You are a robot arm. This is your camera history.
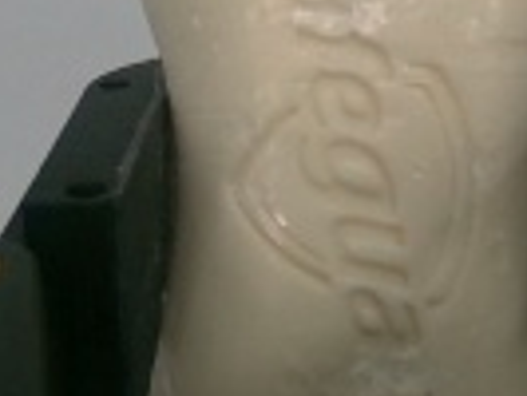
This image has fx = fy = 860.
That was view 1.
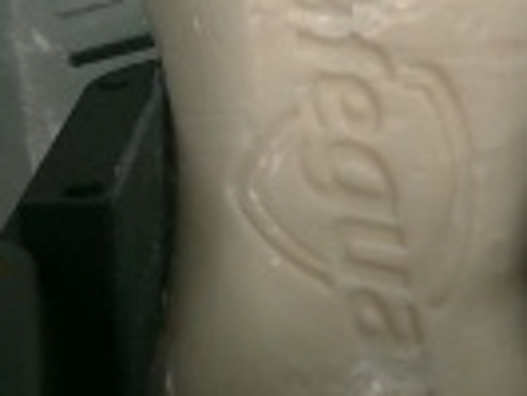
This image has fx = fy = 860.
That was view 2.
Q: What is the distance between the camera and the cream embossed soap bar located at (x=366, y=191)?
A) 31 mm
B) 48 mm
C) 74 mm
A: C
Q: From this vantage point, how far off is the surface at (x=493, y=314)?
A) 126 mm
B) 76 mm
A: B
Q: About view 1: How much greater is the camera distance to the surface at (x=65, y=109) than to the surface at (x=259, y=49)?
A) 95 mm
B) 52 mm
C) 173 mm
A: A
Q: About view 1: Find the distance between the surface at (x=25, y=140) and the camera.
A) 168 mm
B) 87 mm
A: A
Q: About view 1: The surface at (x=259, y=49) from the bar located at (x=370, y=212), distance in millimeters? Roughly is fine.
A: 17 mm
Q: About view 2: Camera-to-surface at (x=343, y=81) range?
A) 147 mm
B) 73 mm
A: B
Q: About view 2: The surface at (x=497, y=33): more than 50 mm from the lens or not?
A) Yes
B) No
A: A
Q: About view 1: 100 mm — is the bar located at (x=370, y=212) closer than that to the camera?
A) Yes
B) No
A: A
